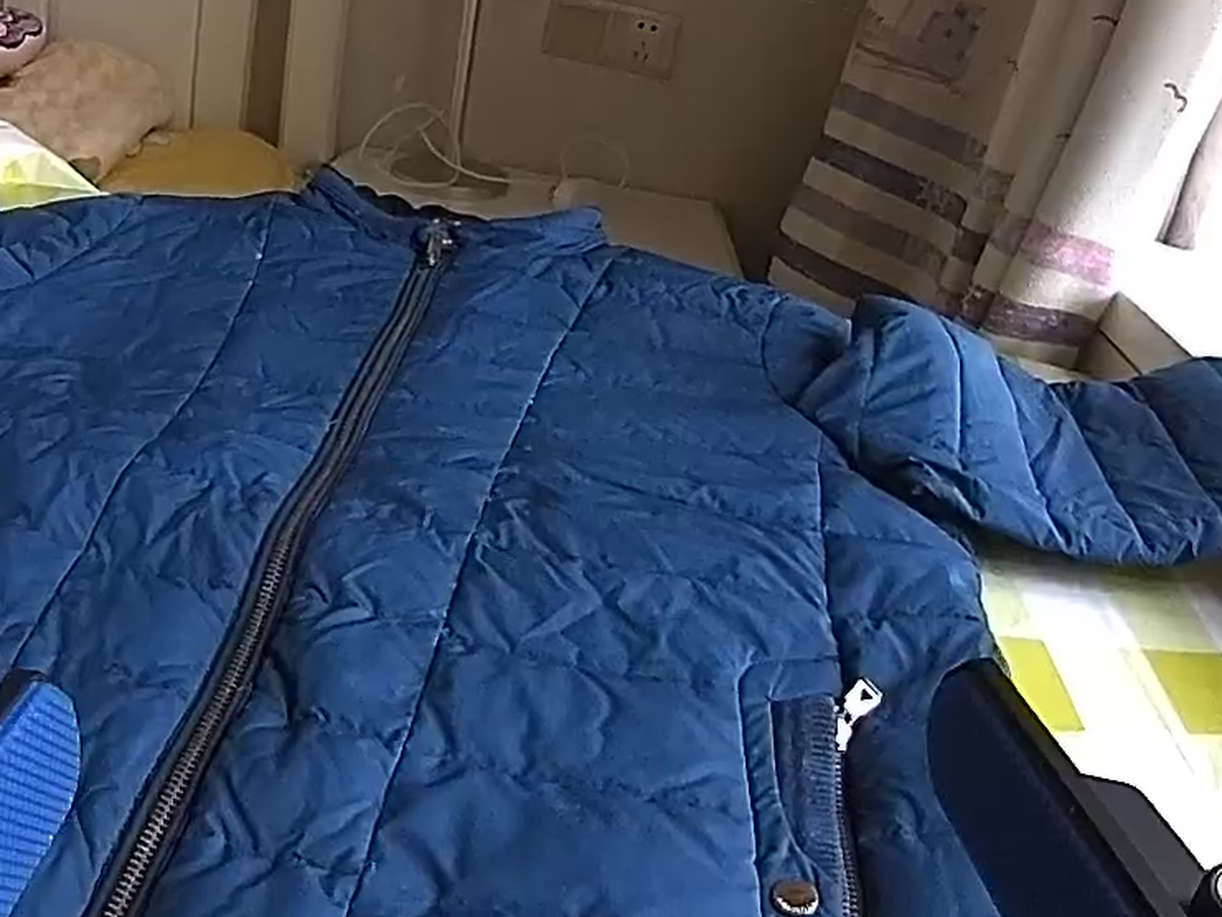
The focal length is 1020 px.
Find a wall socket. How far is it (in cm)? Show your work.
Pixel: (622, 37)
Edge pixels: (546, 19), (675, 49)
Apparent span = √((675 - 546)² + (49 - 19)²) = 132 px
Physical span ≈ 16.6 cm
Distance from the camera = focal length × physical span / apparent span = 1020 × 16.6 / 132 = 128.3 cm
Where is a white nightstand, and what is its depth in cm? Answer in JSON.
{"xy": [676, 223], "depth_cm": 120.2}
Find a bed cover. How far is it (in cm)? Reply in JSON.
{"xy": [1171, 685], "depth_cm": 34.6}
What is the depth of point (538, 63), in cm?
124.0
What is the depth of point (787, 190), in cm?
128.8
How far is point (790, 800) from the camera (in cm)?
27.1
